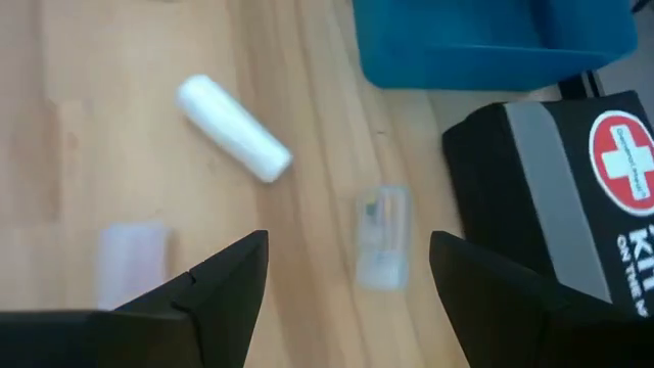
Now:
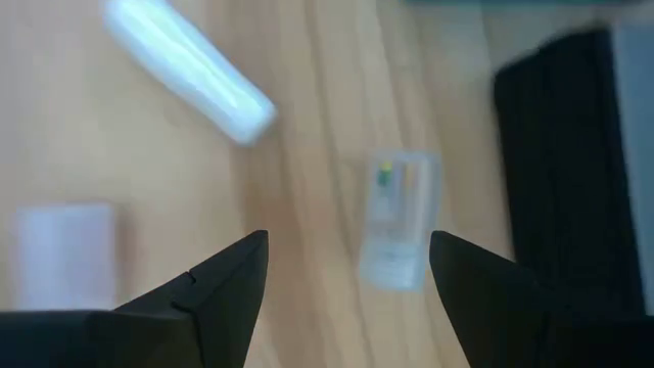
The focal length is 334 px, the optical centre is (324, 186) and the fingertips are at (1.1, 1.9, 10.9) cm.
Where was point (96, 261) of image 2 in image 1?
[148, 271]
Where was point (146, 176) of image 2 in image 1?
[191, 204]
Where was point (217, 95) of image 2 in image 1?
[250, 145]
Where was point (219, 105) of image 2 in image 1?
[251, 152]
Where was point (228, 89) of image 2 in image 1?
[258, 140]
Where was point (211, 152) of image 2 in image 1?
[240, 188]
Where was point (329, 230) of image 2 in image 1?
[330, 249]
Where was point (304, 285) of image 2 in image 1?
[311, 295]
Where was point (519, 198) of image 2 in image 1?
[469, 221]
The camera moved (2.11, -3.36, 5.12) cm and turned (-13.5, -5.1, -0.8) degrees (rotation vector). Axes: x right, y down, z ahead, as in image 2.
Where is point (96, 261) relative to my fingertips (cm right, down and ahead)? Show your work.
Match in image 1: (148, 271)
Lens distortion: small
Without the rotation = (148, 271) rotated by (13.5, 5.1, 0.8) degrees = (188, 187)
Shift in x = 188 - 96 = 92 px
Pixels from centre = 188 - 324 = -136 px
Depth = (focal length * move right - pixels from centre * move ahead) / shift = (334 * 2.11 - (-136) * 5.12) / 92 = (704.74 - (-696.32)) / 92 = 1401.06 / 92 = 15.2 cm
Right of the camera = (x - centre x) * depth / focal length = (96 - 324) * 15.2 / 334 = -10.4 cm
Down from the camera = (y - centre y) * depth / focal length = (261 - 186) * 15.2 / 334 = 3.4 cm
From the fingertips = (right, down, depth) - fingertips = (-10.4, 3.4, 15.2) - (1.1, 1.9, 10.9) = (-11.5, 1.5, 4.3) cm
Between the fingers? no
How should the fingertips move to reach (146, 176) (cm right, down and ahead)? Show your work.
Match in image 1: (191, 204)
Lens distortion: small
Without the rotation = (191, 204) rotated by (13.5, 5.1, 0.8) degrees = (223, 124)
Shift in x = 223 - 146 = 77 px
Pixels from centre = 223 - 324 = -101 px
Depth = (focal length * move right - pixels from centre * move ahead) / shift = (334 * 2.11 - (-101) * 5.12) / 77 = (704.74 - (-517.12)) / 77 = 1221.86 / 77 = 15.9 cm
Right of the camera = (x - centre x) * depth / focal length = (146 - 324) * 15.9 / 334 = -8.5 cm
Down from the camera = (y - centre y) * depth / focal length = (176 - 186) * 15.9 / 334 = -0.5 cm
From the fingertips = (right, down, depth) - fingertips = (-8.5, -0.5, 15.9) - (1.1, 1.9, 10.9) = (-9.6, -2.4, 5.0) cm
Between the fingers? no
